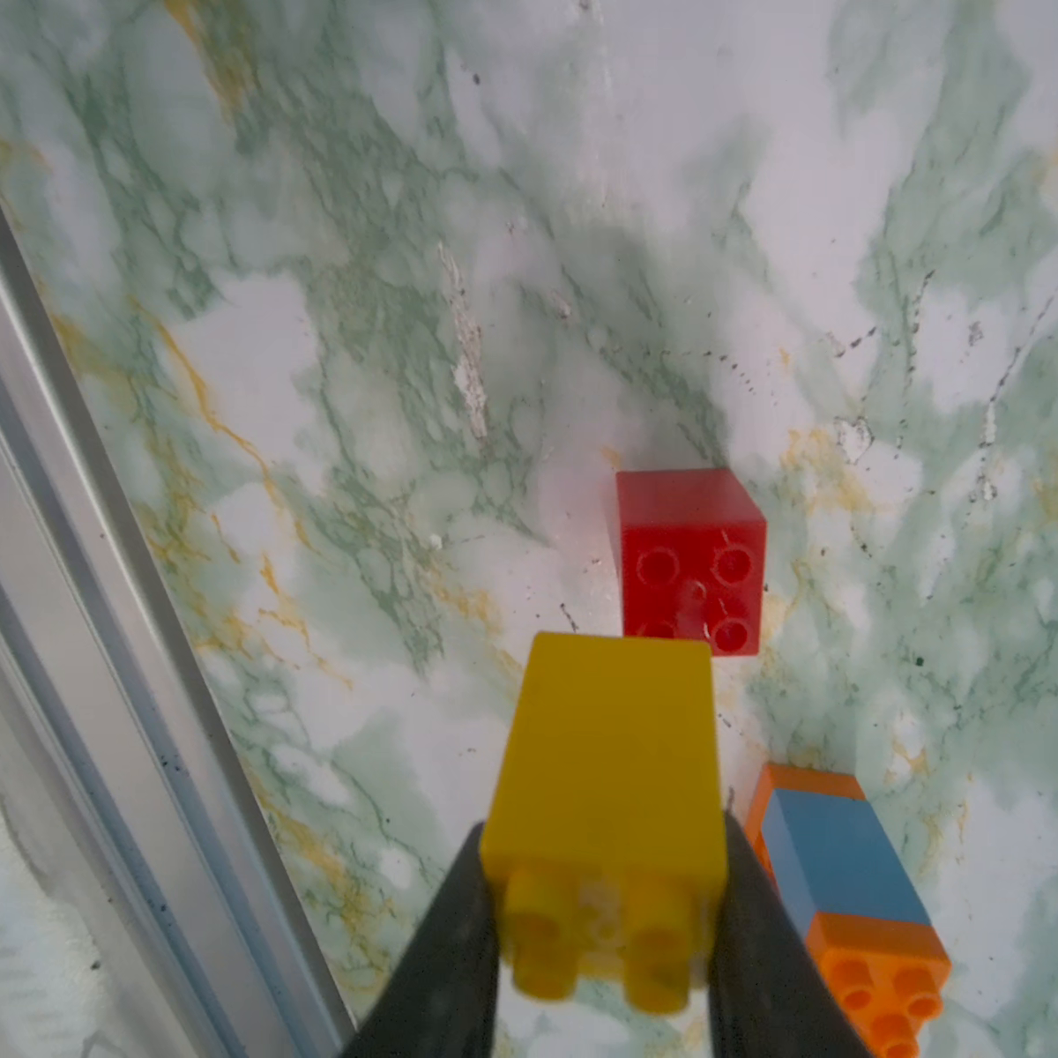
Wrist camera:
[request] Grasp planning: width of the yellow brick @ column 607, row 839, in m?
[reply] I'd put it at 0.031 meters.
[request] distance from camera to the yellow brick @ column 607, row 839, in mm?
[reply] That's 76 millimeters.
